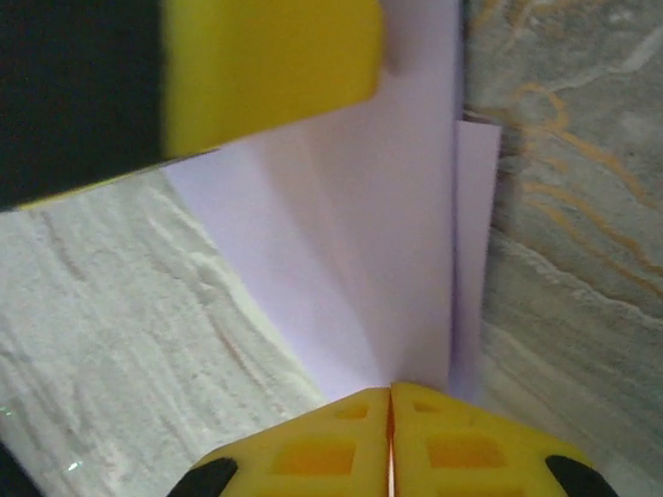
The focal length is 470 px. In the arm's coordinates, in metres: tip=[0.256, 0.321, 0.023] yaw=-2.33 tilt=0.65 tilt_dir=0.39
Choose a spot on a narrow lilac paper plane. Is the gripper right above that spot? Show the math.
Narrow lilac paper plane: pixel (373, 242)
Where the gripper would land: (411, 392)
Error right in the picture ≈ -0.006 m
Error up in the picture ≈ 0.032 m
Picture right, in the arm's axes = (cos(yaw), sin(yaw)) = (cos(-2.33), sin(-2.33)) = (-0.688, -0.725)
Picture up, in the arm's axes = (-sin(yaw), cos(yaw)) = (0.725, -0.688)
Move = error right * picture right + error up * picture up = -0.006 * (-0.688, -0.725) + 0.032 * (0.725, -0.688) = (0.027, -0.018) m
Goal = tip + move = (0.256, 0.321) + (0.027, -0.018) = (0.283, 0.303) m
Length of the move = sqrt(0.027^2 + (-0.018)^2) = 0.032 m
Lined up (within 0.02 m)? 0.032 >= 0.02, so no
